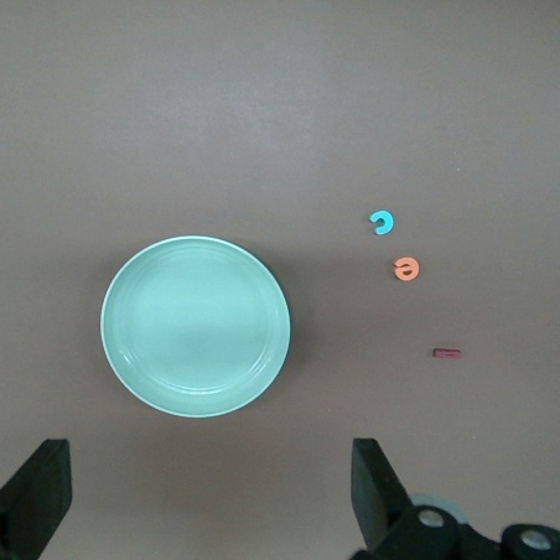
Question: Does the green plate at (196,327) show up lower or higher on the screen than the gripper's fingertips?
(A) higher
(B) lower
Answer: A

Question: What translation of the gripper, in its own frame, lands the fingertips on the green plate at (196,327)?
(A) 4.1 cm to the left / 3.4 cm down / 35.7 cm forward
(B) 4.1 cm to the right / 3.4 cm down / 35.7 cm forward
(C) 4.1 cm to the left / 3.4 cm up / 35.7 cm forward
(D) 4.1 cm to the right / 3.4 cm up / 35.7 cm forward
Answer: A

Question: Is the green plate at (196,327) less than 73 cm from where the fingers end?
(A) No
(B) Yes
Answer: B

